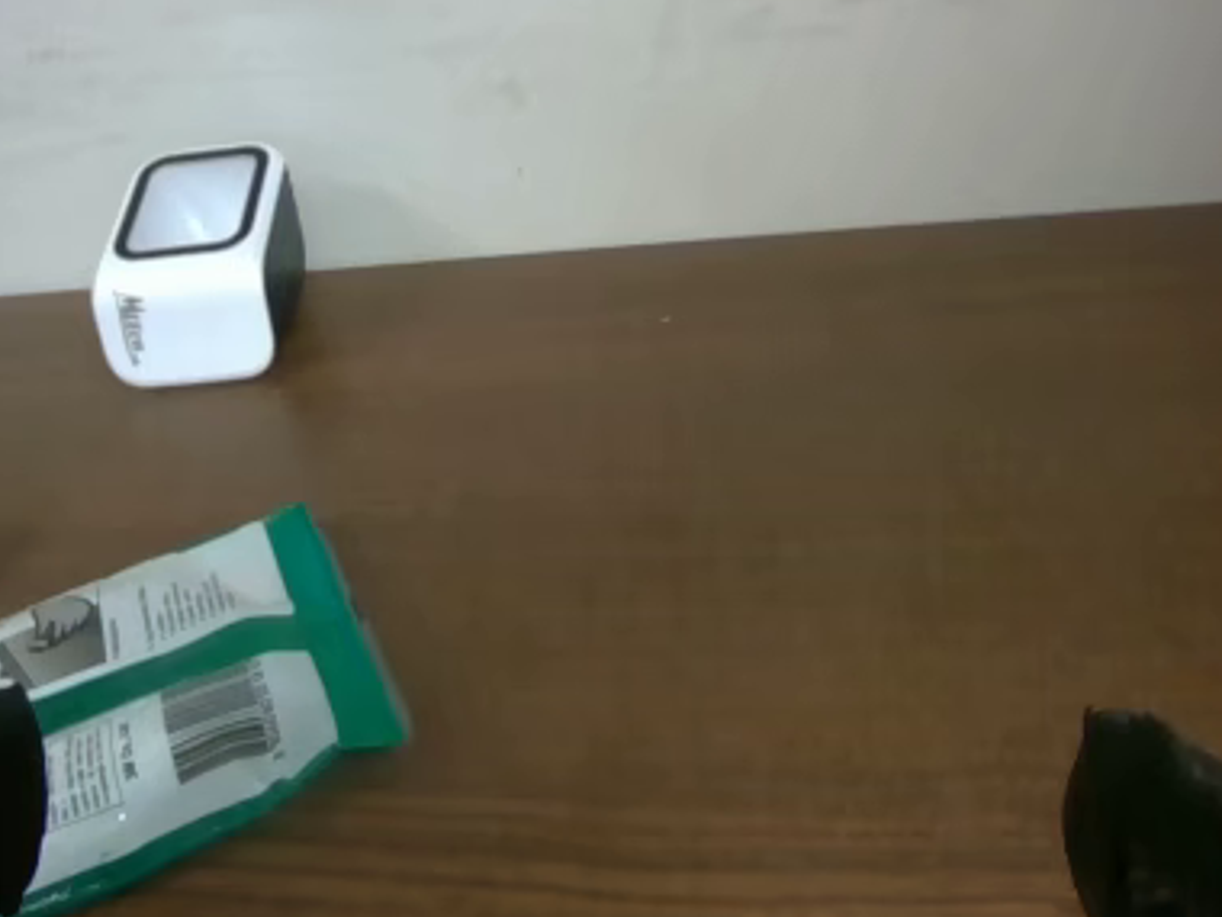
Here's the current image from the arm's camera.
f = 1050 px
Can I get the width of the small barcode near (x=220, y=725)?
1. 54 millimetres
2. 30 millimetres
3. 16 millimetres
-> 2.
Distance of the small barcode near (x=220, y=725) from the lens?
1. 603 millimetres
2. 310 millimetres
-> 2.
